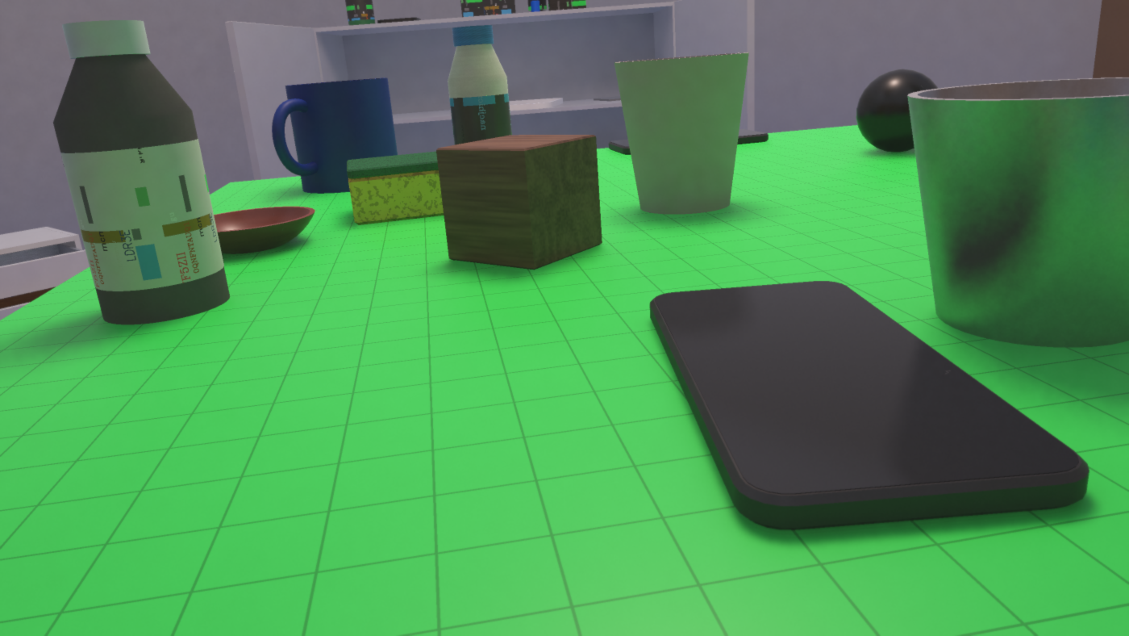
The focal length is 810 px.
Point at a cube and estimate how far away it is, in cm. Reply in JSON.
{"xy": [520, 198], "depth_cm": 38.0}
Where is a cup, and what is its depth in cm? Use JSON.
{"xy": [683, 129], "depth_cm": 47.2}
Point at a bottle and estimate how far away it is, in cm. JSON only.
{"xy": [477, 87], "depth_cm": 59.9}
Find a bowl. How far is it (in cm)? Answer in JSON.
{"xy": [261, 234], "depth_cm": 45.9}
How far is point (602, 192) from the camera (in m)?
0.594
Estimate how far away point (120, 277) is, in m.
0.342
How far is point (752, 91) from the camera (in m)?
1.534
